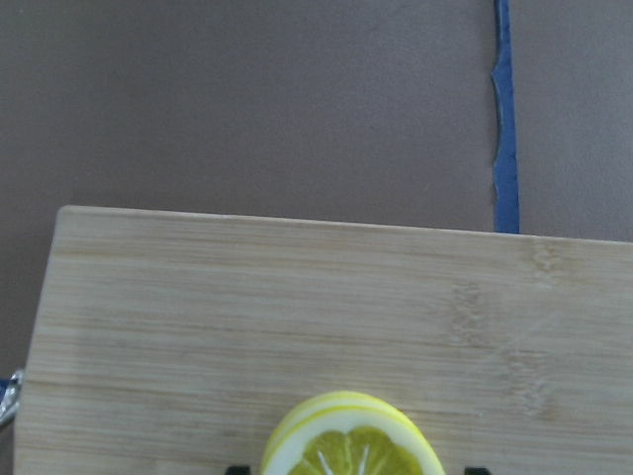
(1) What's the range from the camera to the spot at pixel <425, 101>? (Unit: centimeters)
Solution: approximately 20.2 cm
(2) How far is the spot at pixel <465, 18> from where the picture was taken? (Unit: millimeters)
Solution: approximately 211 mm
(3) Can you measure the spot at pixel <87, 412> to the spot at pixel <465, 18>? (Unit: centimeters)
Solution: approximately 22.6 cm
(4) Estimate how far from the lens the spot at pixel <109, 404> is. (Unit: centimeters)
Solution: approximately 16.1 cm
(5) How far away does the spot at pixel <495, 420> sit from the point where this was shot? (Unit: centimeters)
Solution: approximately 16.0 cm
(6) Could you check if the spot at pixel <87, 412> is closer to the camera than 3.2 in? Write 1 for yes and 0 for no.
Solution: 0
